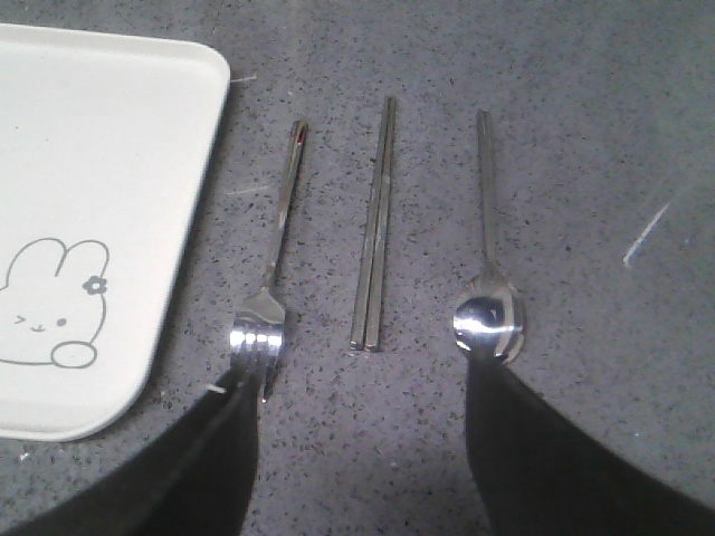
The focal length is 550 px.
**Which sits in front relative to the camera, the spot at pixel (150,164) or the spot at pixel (223,42)?
A: the spot at pixel (223,42)
B: the spot at pixel (150,164)**
B

**Q: distance between the spot at pixel (150,164) and the spot at pixel (698,381)?
A: 7.2 cm
B: 3.4 cm
C: 15.0 cm
D: 31.6 cm**
D

**At what distance from the camera does the spot at pixel (622,304) appear?
A: 41.3 cm
B: 21.1 cm
C: 29.5 cm
D: 57.8 cm**
C

**How far does the spot at pixel (568,292) lie from the point of view of this shot?
A: 29.7 cm
B: 17.2 cm**
A

**How far away from the viewer does the spot at pixel (468,207) sit?
A: 16.1 cm
B: 46.3 cm
C: 22.9 cm
D: 32.5 cm**
D

**The spot at pixel (265,28): less than 20 cm from camera?
A: No
B: Yes**
A

**I'm checking: the spot at pixel (698,381) further than 20 cm from the camera?
A: No
B: Yes**
B

**Kindly provide the distance between the spot at pixel (568,292) and the spot at pixel (265,28).
A: 9.4 cm
B: 16.3 cm
C: 28.2 cm**
C

